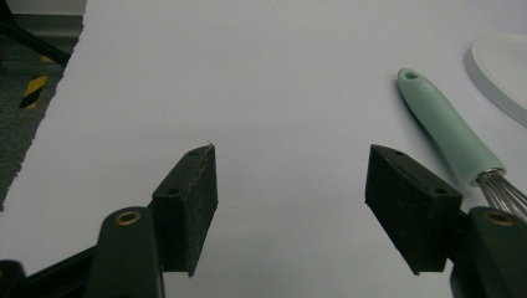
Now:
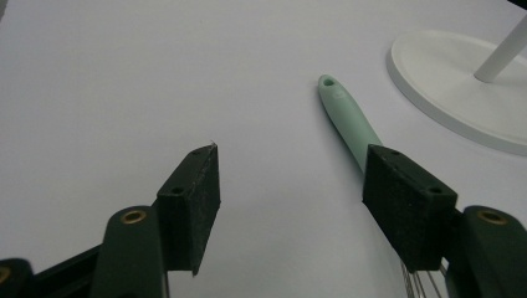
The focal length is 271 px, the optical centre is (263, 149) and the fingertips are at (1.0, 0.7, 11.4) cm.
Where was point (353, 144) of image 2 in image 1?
[440, 137]
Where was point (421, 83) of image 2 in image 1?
[507, 84]
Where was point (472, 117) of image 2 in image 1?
out of view
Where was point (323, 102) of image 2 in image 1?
[404, 95]
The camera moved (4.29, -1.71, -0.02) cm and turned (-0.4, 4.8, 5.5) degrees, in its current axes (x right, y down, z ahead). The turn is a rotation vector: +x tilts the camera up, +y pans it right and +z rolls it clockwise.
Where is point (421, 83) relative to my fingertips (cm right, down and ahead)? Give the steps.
Same point in image 1: (507, 84)
Lens distortion: small
With the camera's turn undone = (507, 84) rotated by (0.4, -4.8, -5.5) degrees = (462, 66)
Shift in x = 462 - 421 = 41 px
Pixels from centre = 462 - 263 = 199 px
Depth = (focal length * move right - pixels from centre * move ahead) / shift = (271 * 4.29 - 199 * (-0.02)) / 41 = (1162.59 - (-3.98)) / 41 = 1166.57 / 41 = 28.5 cm
Right of the camera: about 16.8 cm
Down from the camera: about -6.9 cm
Offset = (right, down, depth) - fingertips = (16.8, -6.9, 28.5) - (1.0, 0.7, 11.4) = (15.8, -7.6, 17.1) cm
Between the fingers? no
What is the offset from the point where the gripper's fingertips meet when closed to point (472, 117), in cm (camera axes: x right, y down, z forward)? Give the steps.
Same point in image 1: out of view, so can't triangulate
Depth by eye: about 25.3 cm
Right of the camera: about 19.8 cm
Down from the camera: about -3.0 cm
Offset = (right, down, depth) - fingertips = (19.8, -3.0, 25.3) - (1.0, 0.7, 11.4) = (18.8, -3.7, 13.9) cm
Between the fingers? no
